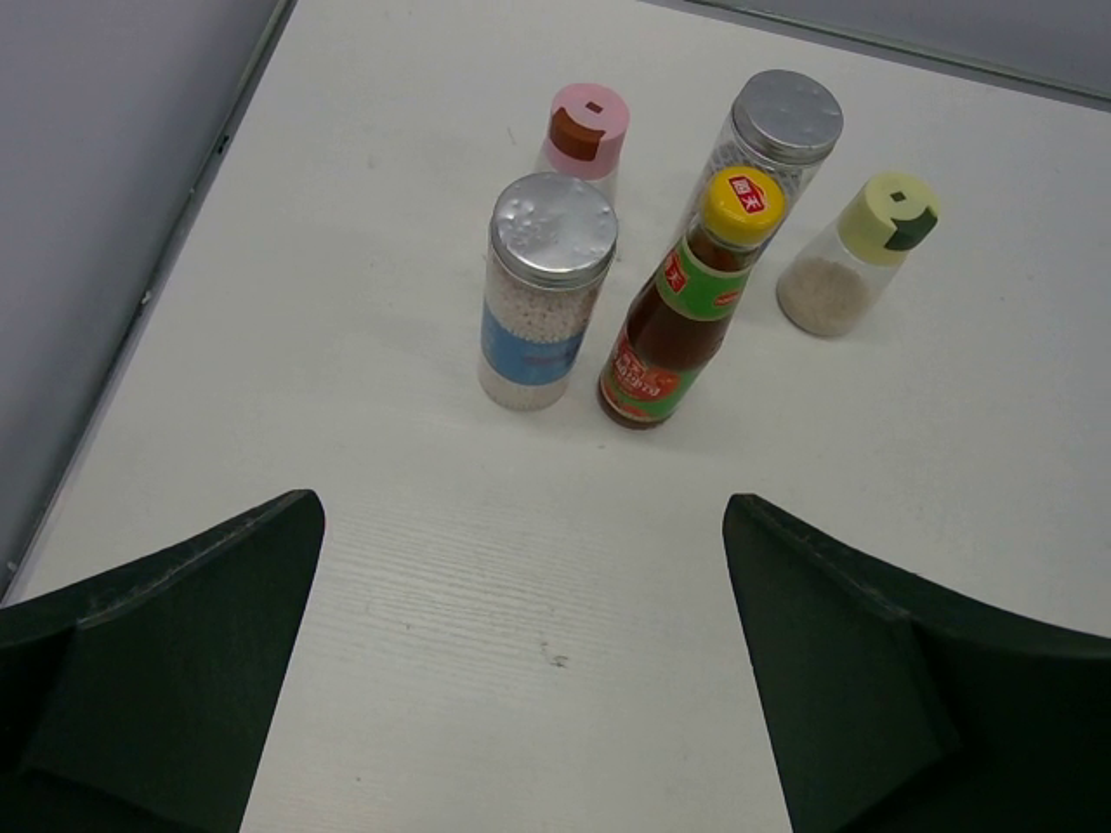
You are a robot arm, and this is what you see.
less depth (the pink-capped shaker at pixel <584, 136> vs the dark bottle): The dark bottle.
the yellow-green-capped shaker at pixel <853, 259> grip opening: 5.1 cm.
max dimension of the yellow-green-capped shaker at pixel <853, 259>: 11.3 cm.
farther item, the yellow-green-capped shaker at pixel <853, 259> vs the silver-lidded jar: The yellow-green-capped shaker.
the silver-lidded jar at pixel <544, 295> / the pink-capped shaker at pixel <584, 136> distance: 12.9 cm.
